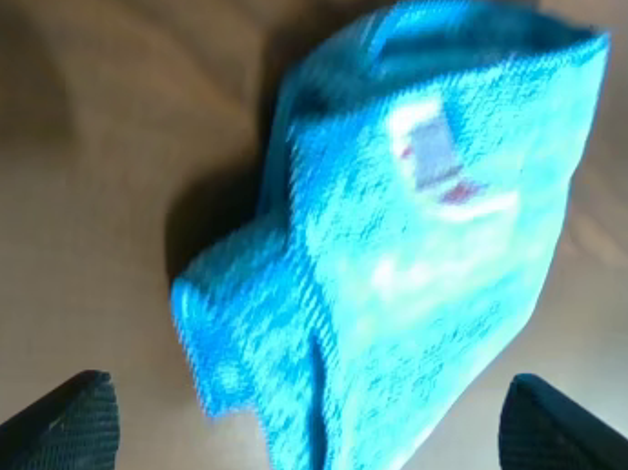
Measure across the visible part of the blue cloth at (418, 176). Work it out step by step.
Real size ≈ 16.3 cm
Opposite edges: (269, 451), (511, 6)
Apparent size = sqrt((511 - 269)^2 + (451 - 6)^2) = 507 px
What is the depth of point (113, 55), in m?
0.128
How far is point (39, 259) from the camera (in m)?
0.132
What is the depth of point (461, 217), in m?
0.174
